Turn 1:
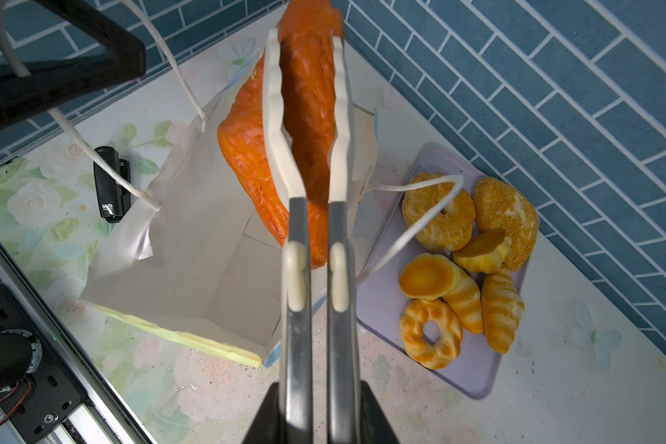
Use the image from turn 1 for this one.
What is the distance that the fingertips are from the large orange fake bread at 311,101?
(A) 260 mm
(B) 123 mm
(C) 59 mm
B
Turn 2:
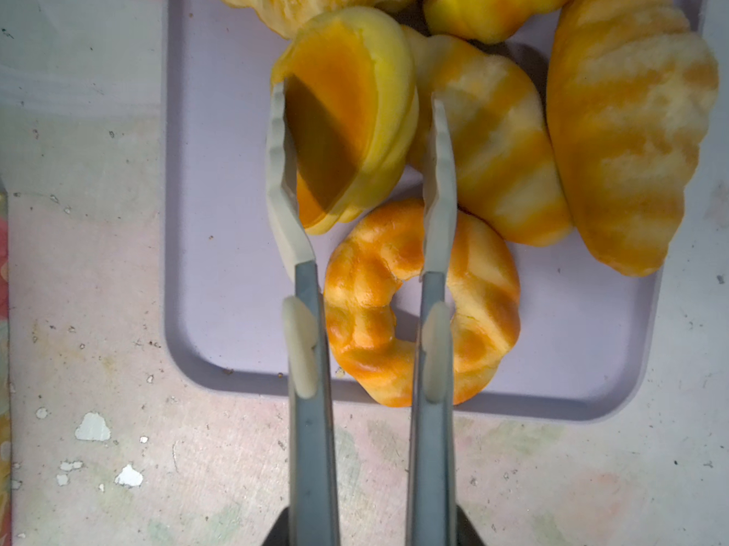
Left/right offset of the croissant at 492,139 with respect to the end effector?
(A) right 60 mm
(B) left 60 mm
A
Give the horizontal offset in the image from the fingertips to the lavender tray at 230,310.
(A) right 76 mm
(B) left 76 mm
B
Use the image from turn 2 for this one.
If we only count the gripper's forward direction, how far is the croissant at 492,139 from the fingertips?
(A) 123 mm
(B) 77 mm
A
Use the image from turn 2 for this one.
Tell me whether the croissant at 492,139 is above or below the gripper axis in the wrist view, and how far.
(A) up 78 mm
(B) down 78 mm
A
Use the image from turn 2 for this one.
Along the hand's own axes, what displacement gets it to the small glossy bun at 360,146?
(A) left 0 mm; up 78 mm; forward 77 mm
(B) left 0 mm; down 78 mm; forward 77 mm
A
